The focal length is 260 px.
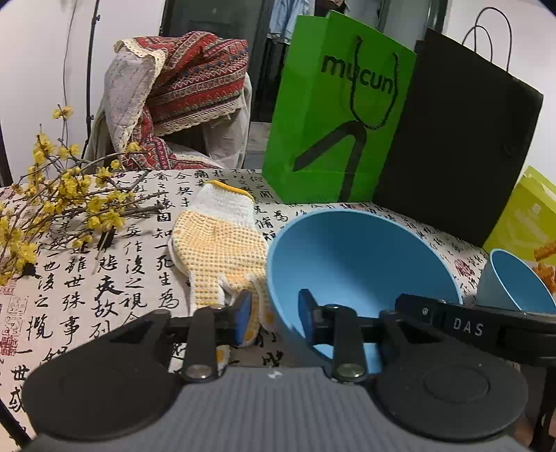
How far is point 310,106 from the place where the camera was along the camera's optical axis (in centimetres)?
29.6

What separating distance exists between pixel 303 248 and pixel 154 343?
15.1cm

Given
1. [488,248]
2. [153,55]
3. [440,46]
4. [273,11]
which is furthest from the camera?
[273,11]

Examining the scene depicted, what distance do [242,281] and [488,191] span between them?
44.9cm

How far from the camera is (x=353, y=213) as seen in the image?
0.697ft

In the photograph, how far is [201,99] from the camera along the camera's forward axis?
2.377ft

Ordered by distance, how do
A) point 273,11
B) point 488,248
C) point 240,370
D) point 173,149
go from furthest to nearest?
point 273,11
point 173,149
point 488,248
point 240,370

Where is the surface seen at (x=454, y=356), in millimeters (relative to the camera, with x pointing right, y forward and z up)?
(51, 55, -36)

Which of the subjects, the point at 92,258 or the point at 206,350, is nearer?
the point at 206,350

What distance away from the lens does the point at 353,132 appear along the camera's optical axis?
340 mm

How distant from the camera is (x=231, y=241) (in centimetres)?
25.7

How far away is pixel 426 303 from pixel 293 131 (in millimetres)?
268

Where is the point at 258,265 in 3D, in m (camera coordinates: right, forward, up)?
(-0.017, 0.245, -0.033)

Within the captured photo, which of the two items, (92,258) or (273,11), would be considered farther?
(273,11)

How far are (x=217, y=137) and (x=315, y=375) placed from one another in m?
0.974

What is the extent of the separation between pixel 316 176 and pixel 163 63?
551mm

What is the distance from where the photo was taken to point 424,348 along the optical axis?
6.2cm

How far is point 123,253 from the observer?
0.763 feet

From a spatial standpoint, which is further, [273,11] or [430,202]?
[273,11]

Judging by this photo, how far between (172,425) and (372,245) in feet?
0.691

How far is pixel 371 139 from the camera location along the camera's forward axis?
0.358m

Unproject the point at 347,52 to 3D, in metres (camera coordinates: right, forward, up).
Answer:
(0.090, 0.260, 0.223)

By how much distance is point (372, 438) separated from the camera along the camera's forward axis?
0.118 ft
